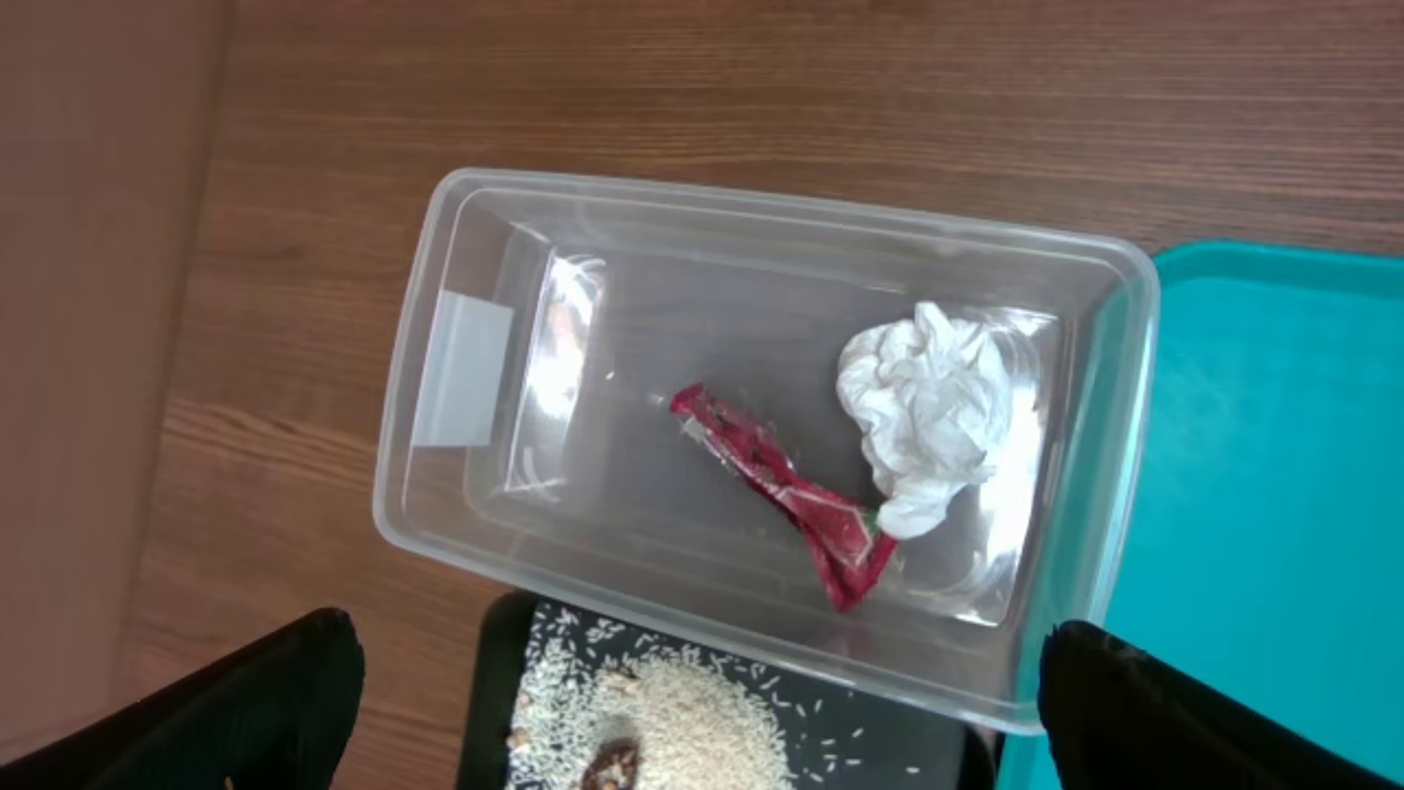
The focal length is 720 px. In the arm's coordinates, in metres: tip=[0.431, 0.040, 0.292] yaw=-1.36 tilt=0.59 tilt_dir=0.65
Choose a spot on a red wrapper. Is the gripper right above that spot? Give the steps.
Red wrapper: pixel (850, 547)
Going straight down, the gripper lands at: (851, 503)
Offset right in the picture ≈ -0.002 m
Offset up in the picture ≈ -0.022 m
Picture right, in the arm's axes = (cos(yaw), sin(yaw)) = (cos(-1.36), sin(-1.36)) = (0.209, -0.978)
Picture up, in the arm's axes = (-sin(yaw), cos(yaw)) = (0.978, 0.209)
Move = offset right × picture right + offset up × picture up = -0.002 × (0.209, -0.978) + (-0.022) × (0.978, 0.209) = (-0.022, -0.003) m
Target = tip + move = (0.431, 0.040) + (-0.022, -0.003) = (0.409, 0.037) m
Length of the move = √((-0.022)² + (-0.003)²) = 0.022 m
Lined up (within 0.02 m)? 0.022 ≥ 0.02, so no
